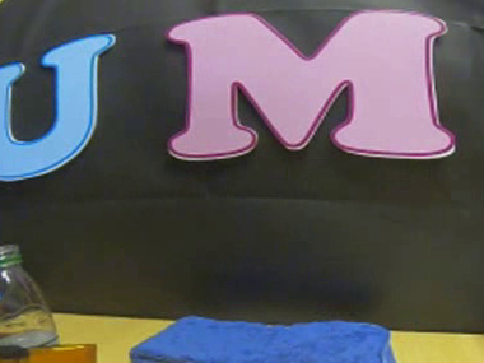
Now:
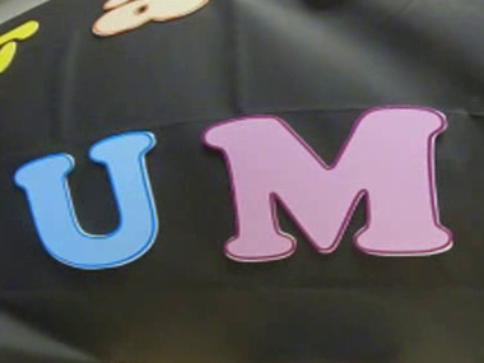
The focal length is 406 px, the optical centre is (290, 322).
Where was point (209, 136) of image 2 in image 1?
[174, 32]
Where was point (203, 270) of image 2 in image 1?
[144, 179]
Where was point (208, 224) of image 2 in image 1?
[157, 125]
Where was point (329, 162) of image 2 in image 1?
[308, 53]
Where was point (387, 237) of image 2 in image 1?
[374, 135]
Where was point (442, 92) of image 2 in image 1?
[443, 8]
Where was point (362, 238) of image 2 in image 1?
[341, 134]
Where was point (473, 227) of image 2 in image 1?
[478, 135]
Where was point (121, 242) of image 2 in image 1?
[52, 146]
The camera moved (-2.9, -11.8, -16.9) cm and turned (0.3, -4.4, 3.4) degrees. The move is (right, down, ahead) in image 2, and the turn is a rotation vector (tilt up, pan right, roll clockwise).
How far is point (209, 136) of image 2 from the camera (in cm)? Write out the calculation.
In image 1: (174, 32)
Lens distortion: too large to triangulate
Depth by eye ≈ 62.9 cm
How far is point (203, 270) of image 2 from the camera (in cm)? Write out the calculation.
In image 1: (144, 179)
Lens distortion: too large to triangulate
Depth by eye ≈ 73.8 cm
